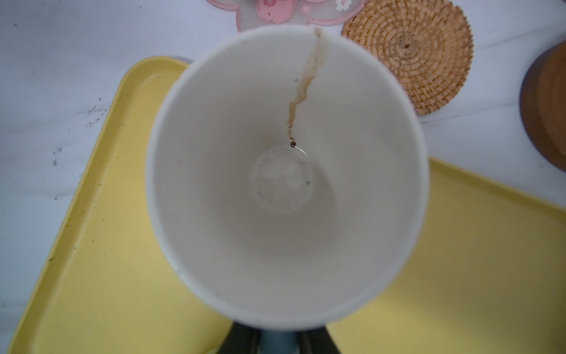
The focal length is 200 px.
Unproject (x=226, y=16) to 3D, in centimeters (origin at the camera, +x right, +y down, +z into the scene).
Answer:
(-4.4, -12.7, 18.0)

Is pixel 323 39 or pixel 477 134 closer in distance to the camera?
pixel 323 39

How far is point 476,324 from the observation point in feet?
0.476

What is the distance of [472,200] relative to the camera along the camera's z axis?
0.152 m

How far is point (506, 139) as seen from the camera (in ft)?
0.520

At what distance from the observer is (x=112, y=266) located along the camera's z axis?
163 mm

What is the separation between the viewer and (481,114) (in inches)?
6.35

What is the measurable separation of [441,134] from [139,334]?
11.23 inches

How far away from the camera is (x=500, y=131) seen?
15.9cm

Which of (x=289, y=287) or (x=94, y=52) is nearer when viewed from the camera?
(x=289, y=287)

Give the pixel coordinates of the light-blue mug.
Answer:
[285, 183]

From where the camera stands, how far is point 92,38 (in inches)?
7.30

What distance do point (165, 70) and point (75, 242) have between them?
154mm

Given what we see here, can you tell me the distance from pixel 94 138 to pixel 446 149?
0.301m

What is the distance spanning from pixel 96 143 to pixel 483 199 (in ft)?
1.011

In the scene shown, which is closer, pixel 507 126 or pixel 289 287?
pixel 289 287

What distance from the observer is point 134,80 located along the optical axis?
0.548 feet

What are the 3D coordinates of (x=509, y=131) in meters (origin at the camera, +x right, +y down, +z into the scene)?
(0.188, -0.026, 0.159)
